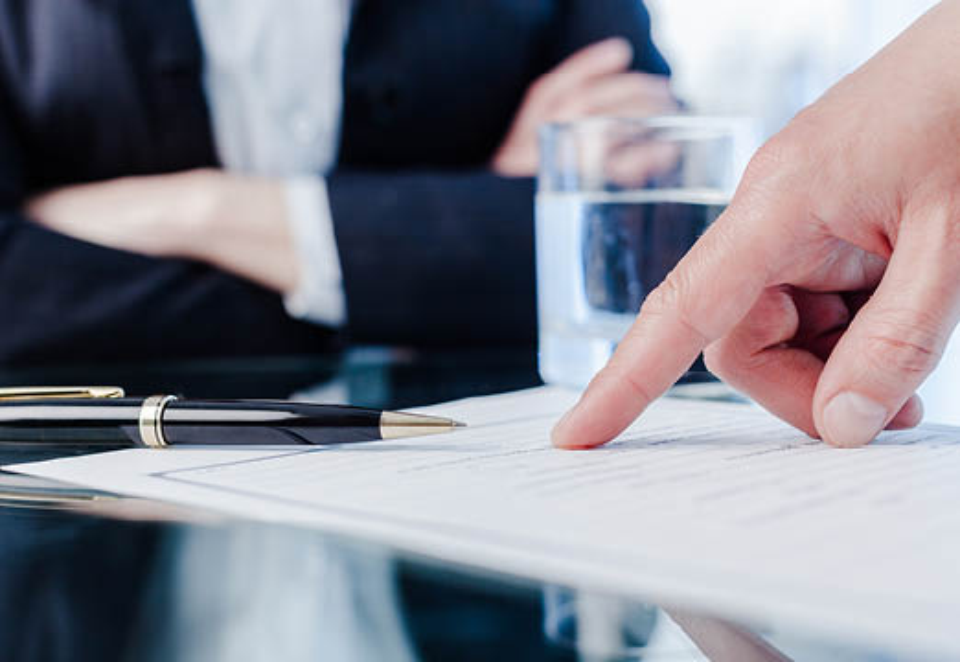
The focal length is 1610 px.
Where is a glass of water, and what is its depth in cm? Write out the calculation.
Position in the image: (620, 223)
Opposite edges: (541, 376), (685, 116)
Span in pixels = sqrt((685 - 541)^2 + (376 - 116)^2) = 297 px
Actual span ≈ 10.5 cm
Depth = focal length * actual span / span in pixels = 1610 * 10.5 / 297 = 56.9 cm
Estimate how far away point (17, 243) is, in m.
0.727
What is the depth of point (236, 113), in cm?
78.0
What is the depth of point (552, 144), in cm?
59.1
